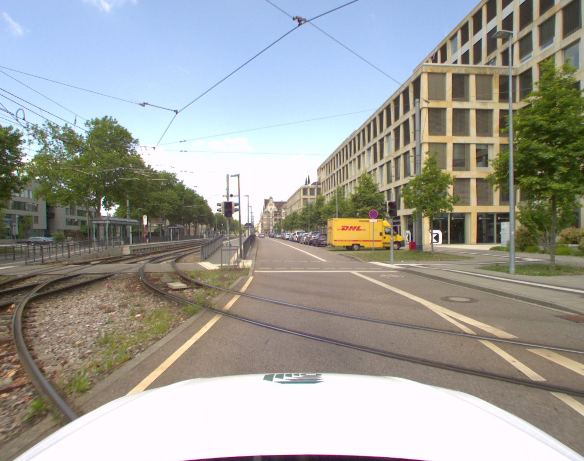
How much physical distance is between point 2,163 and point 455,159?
43.2 m

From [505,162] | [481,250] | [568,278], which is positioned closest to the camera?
[568,278]

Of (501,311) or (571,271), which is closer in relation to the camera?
(501,311)

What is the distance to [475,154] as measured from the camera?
38.7 metres

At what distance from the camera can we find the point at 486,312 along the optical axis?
614 centimetres

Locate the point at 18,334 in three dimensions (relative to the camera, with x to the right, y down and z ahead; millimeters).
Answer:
(-4158, 1567, 5337)

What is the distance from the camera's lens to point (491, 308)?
255 inches

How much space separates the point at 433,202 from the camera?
23.0 meters

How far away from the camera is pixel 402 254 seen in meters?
20.6

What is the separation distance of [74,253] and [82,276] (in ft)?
40.3

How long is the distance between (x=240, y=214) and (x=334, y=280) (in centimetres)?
1127

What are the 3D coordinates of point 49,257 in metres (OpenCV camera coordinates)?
(-14.35, 1.58, 20.89)

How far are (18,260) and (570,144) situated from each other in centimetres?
2763

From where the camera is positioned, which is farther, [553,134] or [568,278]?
[553,134]

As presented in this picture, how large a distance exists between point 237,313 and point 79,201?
6041 centimetres

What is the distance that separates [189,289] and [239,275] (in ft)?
7.41

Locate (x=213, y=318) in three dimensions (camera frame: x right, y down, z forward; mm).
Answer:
(-1301, 1441, 5842)

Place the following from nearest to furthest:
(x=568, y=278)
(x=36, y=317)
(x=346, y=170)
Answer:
(x=36, y=317)
(x=568, y=278)
(x=346, y=170)

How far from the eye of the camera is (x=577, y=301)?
6.68m

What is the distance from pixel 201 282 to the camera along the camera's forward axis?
1107cm

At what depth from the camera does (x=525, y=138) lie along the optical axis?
13959 millimetres

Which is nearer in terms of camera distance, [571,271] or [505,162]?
[571,271]

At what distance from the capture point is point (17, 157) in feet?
104
